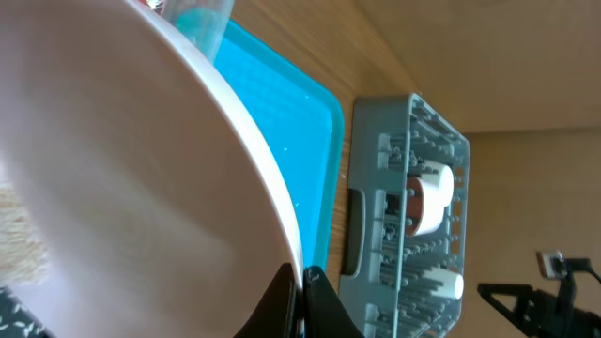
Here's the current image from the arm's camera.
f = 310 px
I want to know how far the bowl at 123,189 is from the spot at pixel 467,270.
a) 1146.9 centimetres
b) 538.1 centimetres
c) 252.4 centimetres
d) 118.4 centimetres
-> d)
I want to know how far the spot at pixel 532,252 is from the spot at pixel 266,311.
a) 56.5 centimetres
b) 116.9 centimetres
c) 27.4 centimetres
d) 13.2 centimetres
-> b)
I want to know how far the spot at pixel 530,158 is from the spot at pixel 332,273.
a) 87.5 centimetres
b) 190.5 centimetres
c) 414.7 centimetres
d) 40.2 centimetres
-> a)
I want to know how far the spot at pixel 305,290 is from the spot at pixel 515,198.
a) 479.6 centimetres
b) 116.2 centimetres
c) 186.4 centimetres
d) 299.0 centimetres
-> b)
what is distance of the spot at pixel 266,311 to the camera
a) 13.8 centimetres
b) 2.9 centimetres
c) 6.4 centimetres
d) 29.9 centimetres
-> c)
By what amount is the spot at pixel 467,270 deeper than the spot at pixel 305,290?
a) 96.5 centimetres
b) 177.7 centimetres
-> a)
